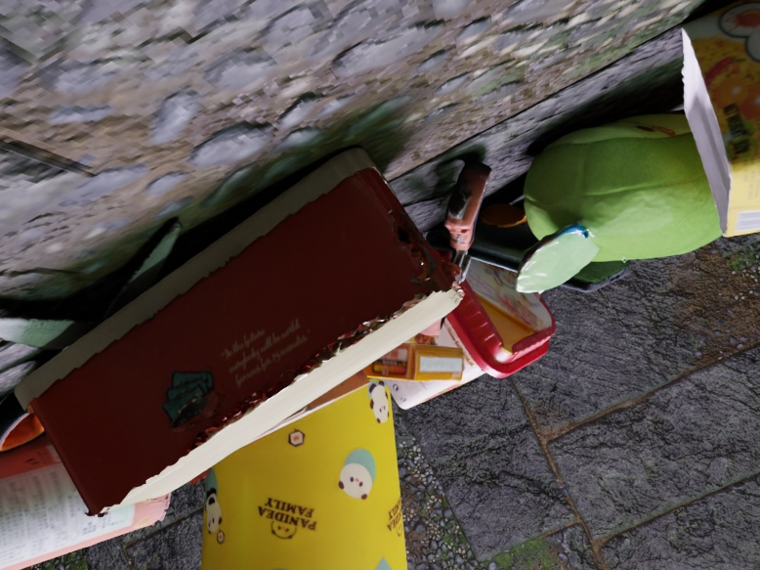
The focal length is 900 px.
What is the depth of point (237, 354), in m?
0.33
